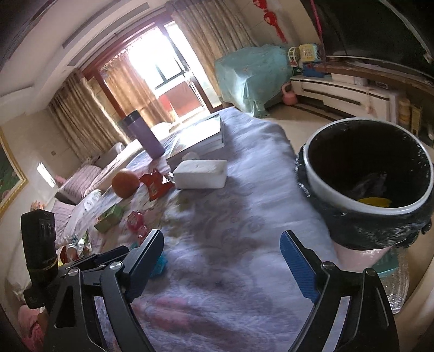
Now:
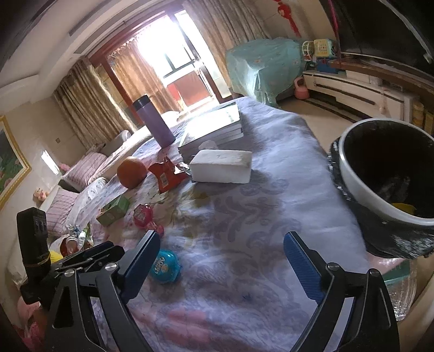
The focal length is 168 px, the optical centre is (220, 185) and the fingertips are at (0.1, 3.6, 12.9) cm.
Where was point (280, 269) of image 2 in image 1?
[247, 259]
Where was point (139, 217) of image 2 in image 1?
[132, 222]
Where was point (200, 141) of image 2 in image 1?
[184, 153]
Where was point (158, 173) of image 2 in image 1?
[149, 183]
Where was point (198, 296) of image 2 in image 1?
[181, 285]
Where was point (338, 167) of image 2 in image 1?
[304, 168]
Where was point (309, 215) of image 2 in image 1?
[272, 212]
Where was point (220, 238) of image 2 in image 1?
[198, 236]
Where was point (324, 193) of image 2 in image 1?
[287, 192]
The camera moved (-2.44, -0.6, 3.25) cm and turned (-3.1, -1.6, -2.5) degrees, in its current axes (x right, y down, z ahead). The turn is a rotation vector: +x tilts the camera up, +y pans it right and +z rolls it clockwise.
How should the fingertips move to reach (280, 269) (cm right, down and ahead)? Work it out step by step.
In image 1: (247, 259)
Lens distortion: too large to triangulate
Depth ≈ 12.4 cm
Right of the camera ≈ 5.2 cm
Down from the camera ≈ 7.2 cm
Offset = (right, down, depth) - fingertips = (5.2, 7.2, 12.4) - (0.1, 3.6, 12.9) = (5.1, 3.6, -0.5) cm
Between the fingers? no
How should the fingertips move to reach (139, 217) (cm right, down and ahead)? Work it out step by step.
In image 1: (132, 222)
Lens distortion: too large to triangulate
Depth ≈ 24.9 cm
Right of the camera ≈ -13.1 cm
Down from the camera ≈ 5.1 cm
Offset = (right, down, depth) - fingertips = (-13.1, 5.1, 24.9) - (0.1, 3.6, 12.9) = (-13.2, 1.5, 12.0) cm
Between the fingers? no
